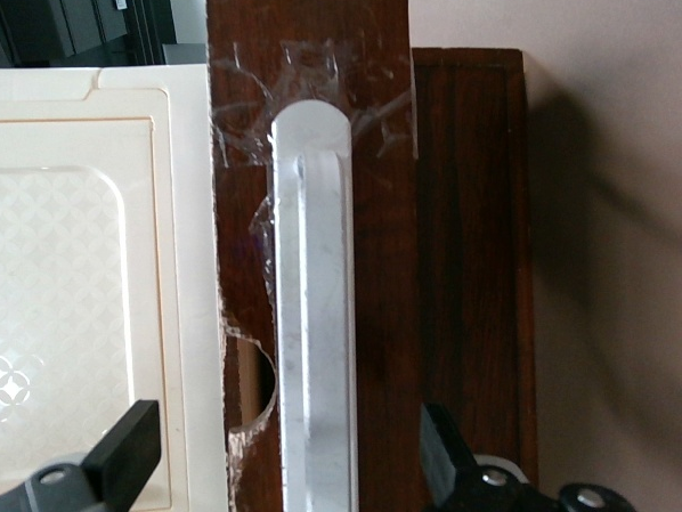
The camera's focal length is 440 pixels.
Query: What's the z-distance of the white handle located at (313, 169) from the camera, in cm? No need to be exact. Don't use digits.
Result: Thirteen centimetres.
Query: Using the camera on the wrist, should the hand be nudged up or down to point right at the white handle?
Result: Up.
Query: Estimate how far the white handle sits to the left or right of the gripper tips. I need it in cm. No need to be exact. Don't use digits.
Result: One centimetre right.
